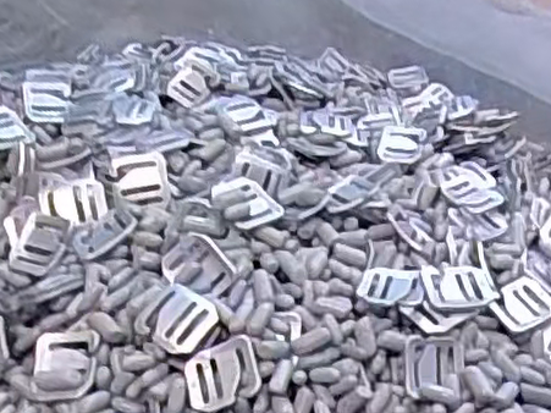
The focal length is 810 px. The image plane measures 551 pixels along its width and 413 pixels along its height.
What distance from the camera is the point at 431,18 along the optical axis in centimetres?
69.2

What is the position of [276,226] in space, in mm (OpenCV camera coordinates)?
(1, 11, 447)

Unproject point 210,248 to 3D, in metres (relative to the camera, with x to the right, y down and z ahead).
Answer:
(-0.032, 0.022, 0.418)

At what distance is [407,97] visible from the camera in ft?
2.04

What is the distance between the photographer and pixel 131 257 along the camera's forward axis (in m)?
0.44

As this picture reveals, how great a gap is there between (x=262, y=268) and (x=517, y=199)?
17.9 centimetres

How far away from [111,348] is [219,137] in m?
0.17

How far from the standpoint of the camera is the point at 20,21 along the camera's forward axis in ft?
2.65

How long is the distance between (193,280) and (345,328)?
0.08 meters

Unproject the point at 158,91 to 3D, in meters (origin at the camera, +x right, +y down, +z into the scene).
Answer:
(-0.081, -0.082, 0.604)

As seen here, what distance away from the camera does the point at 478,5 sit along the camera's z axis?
67.9cm

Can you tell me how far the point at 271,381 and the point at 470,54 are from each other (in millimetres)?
370

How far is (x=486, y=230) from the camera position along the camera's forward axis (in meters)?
0.47

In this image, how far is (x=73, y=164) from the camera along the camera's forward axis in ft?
1.64

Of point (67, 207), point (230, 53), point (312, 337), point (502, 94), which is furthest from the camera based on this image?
point (230, 53)

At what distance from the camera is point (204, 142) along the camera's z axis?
51.7 cm

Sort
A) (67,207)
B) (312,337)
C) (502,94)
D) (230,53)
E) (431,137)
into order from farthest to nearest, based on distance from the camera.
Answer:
(230,53), (502,94), (431,137), (67,207), (312,337)

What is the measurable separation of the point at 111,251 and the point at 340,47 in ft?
1.28

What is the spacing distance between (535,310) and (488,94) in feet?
0.98

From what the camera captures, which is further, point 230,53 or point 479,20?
point 230,53

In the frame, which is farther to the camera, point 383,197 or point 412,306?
point 383,197

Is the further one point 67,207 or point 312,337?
point 67,207

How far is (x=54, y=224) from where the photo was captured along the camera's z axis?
1.508ft
